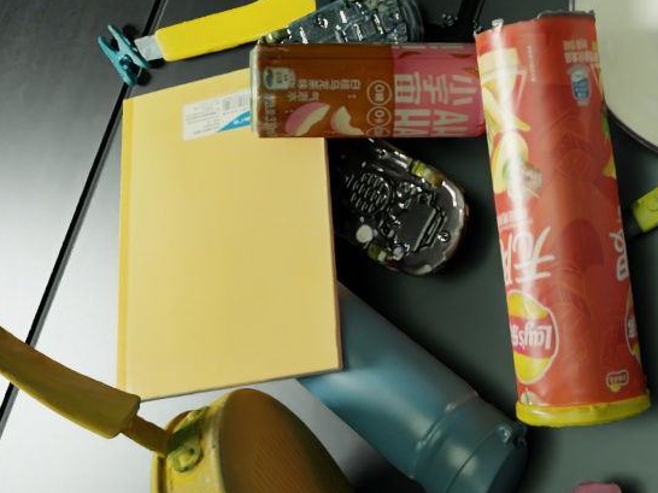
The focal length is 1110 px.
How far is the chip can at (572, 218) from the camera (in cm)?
60.7
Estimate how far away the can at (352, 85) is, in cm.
66.8
